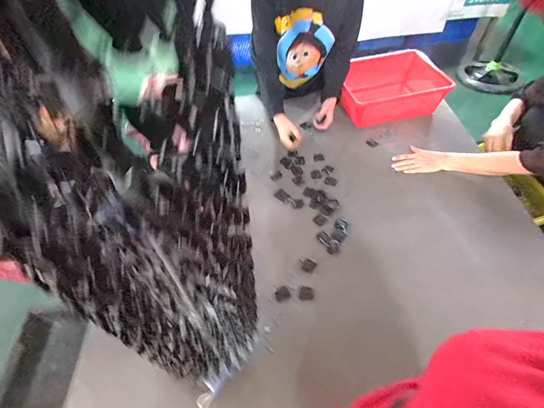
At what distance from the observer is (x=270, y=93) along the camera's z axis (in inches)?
49.24

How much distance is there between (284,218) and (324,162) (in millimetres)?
286

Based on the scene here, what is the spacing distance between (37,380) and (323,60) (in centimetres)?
134.6

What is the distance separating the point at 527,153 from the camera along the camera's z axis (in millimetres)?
917

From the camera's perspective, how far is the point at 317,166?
110.5cm

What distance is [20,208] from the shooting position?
200mm

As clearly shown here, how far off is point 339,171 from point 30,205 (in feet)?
3.010

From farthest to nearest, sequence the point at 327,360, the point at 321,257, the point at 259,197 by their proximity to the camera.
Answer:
the point at 259,197
the point at 321,257
the point at 327,360

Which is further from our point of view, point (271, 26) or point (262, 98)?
point (262, 98)

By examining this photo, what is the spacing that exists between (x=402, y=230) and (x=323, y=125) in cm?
49.0

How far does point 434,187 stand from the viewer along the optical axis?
0.965 metres

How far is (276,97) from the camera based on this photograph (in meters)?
1.258

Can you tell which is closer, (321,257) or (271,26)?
(321,257)

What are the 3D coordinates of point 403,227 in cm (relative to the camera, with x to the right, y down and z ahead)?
(38.5, 7.0, 88.7)

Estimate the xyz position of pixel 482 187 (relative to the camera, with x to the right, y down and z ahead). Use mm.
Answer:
(686, -54, 986)

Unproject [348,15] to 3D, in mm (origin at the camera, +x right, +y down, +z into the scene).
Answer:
(240, -589, 945)

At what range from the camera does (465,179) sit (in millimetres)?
990

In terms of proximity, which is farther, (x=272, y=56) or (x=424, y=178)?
(x=272, y=56)

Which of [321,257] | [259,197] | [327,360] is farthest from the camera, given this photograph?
[259,197]

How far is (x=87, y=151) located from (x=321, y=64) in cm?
107.9

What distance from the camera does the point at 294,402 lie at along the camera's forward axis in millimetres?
662

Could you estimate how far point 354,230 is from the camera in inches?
35.41

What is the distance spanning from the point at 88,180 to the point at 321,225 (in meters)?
0.753
